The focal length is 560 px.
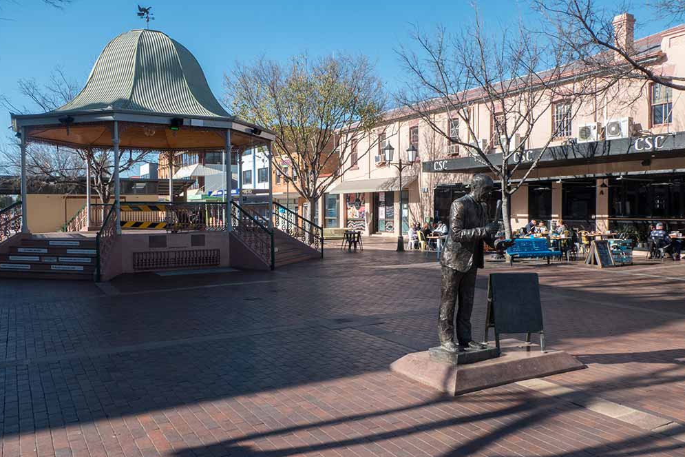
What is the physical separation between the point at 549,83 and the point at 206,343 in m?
16.7

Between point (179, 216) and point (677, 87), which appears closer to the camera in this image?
point (677, 87)

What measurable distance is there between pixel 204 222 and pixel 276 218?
257 inches

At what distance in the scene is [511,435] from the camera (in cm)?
453

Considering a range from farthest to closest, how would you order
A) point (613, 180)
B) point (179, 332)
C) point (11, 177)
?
point (11, 177)
point (613, 180)
point (179, 332)

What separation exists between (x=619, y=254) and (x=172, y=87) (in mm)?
14760

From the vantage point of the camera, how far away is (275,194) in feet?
151

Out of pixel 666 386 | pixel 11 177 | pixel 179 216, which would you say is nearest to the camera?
pixel 666 386

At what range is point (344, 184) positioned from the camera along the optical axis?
117 ft

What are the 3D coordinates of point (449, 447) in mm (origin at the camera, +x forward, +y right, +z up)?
(4322, 816, -1669)

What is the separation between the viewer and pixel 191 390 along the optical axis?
5.57 meters

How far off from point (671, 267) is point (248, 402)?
15.8m

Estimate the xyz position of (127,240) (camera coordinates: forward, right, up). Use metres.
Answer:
(15.58, -5.99, -0.32)

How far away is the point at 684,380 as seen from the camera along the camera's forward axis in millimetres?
5909

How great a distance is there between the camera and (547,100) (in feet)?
76.0

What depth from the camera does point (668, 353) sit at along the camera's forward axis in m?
6.99

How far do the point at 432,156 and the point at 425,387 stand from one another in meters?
24.9

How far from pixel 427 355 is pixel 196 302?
19.4 feet

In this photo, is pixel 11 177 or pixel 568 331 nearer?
pixel 568 331

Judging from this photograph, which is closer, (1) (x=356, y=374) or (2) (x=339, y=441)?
(2) (x=339, y=441)

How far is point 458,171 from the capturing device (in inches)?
1047

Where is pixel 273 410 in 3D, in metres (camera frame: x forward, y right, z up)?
(5.06, -0.62, -1.63)

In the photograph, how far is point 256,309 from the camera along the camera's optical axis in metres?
10.1
